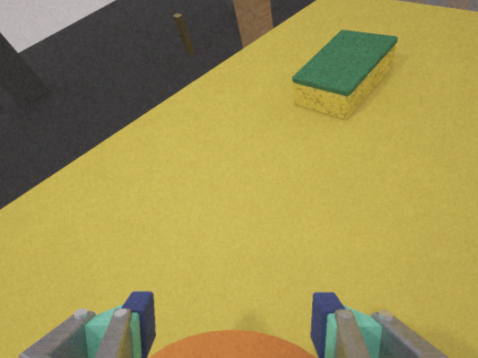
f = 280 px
Which is closer to the hand's fingertips, the sponge or the spot at (235, 213)? the spot at (235, 213)
To get my fingers lined up with the spot at (288, 305), which way and how far do I move sideways? A rough figure will do. Say it as you would aloud. right by three centimetres
Is the spot at (109, 279) on the gripper's line, within 5 centimetres? no
Along the approach vector, what's the offset from the TCP to the spot at (288, 305)? A rough figure will do. Say it as you would aloud. five centimetres
